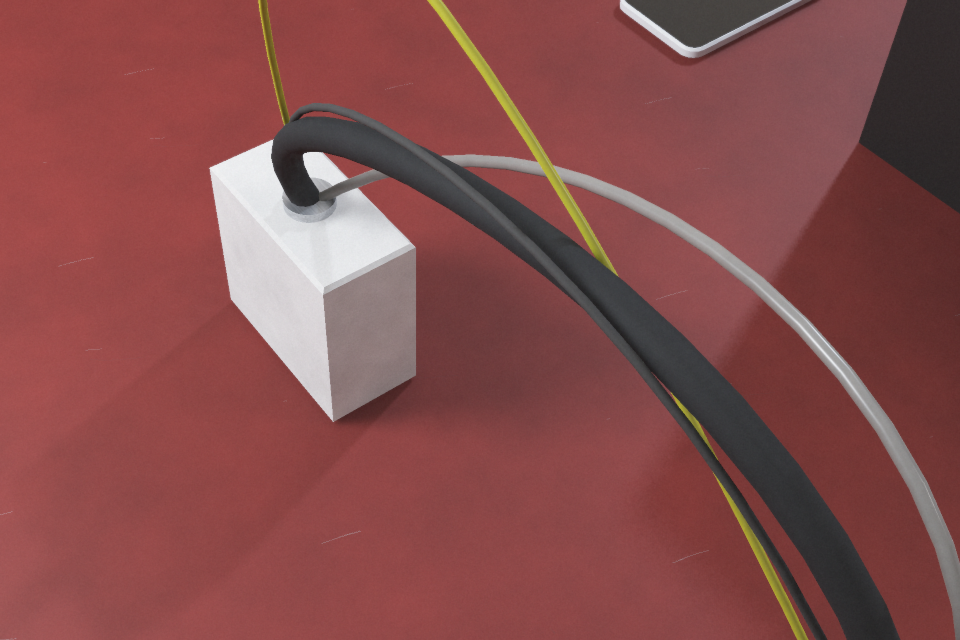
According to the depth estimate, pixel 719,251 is 16.6 in from the camera.
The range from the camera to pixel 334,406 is 25.3 in.
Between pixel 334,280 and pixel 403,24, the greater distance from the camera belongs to pixel 403,24.
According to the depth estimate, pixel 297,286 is 23.7 in from the camera.
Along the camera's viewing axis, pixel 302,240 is 23.5 in out.
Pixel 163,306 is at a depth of 27.5 in.
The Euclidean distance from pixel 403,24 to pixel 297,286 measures 12.6 in.
